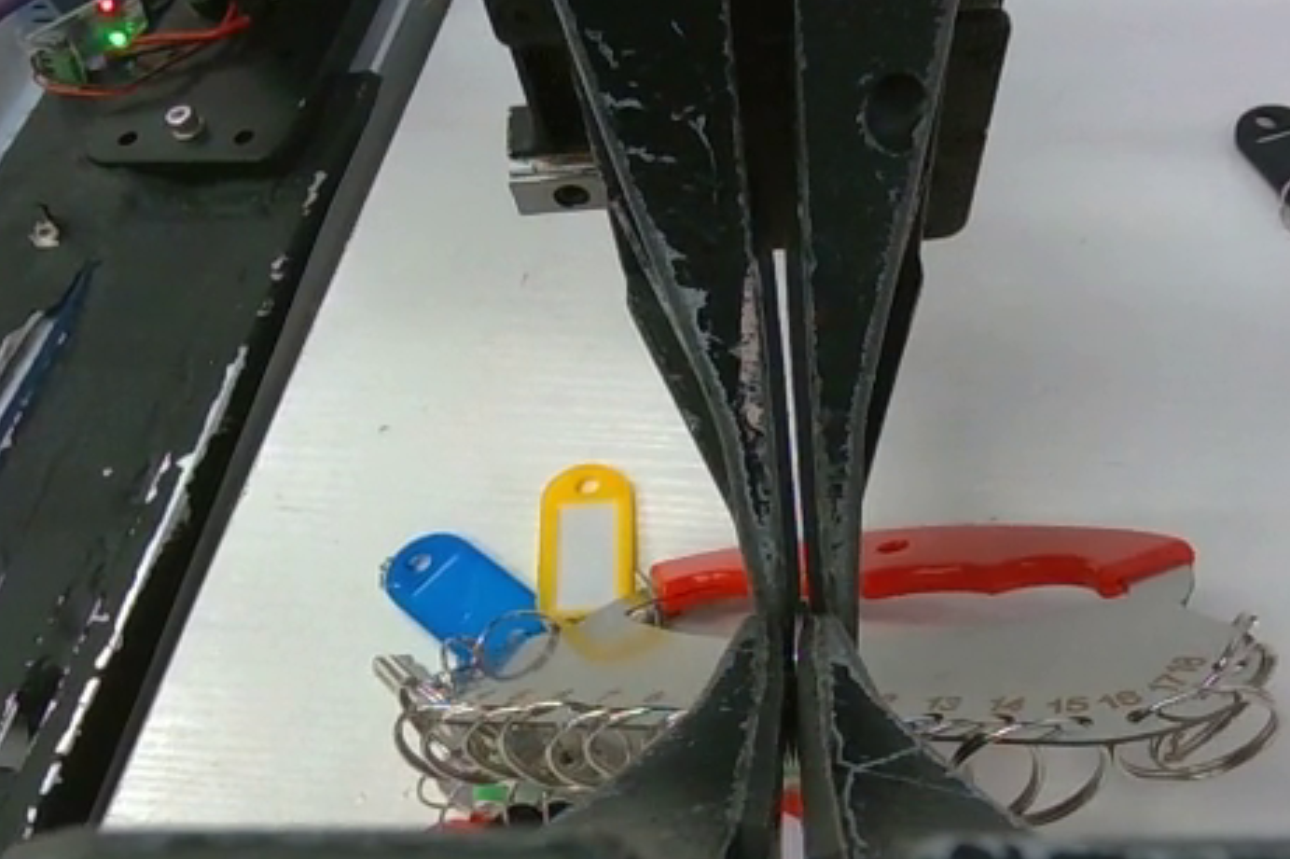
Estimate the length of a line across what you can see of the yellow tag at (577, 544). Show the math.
Real size ≈ 2.4 cm
Edges: (538, 544), (636, 544)
Size in pixels = 636 - 538 = 98 px
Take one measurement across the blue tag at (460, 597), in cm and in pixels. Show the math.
Real size ≈ 2.2 cm
Edges: (430, 633), (494, 559)
Size in pixels = √((494 - 430)² + (633 - 559)²) = 98 px
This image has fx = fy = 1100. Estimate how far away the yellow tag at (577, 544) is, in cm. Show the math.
Depth = focal length · real size / size in pixels = 1100 · 2.4 / 98 = 26.9 cm
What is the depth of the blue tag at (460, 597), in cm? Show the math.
Depth = focal length · real size / size in pixels = 1100 · 2.2 / 98 = 24.7 cm
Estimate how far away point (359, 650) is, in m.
0.25
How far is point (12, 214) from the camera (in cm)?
33.5
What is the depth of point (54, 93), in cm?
35.9
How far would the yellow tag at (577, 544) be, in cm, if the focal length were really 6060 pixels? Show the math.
Depth = focal length · real size / size in pixels = 6060 · 2.4 / 98 = 148.4 cm
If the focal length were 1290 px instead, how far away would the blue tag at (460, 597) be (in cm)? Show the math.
Depth = focal length · real size / size in pixels = 1290 · 2.2 / 98 = 29.0 cm
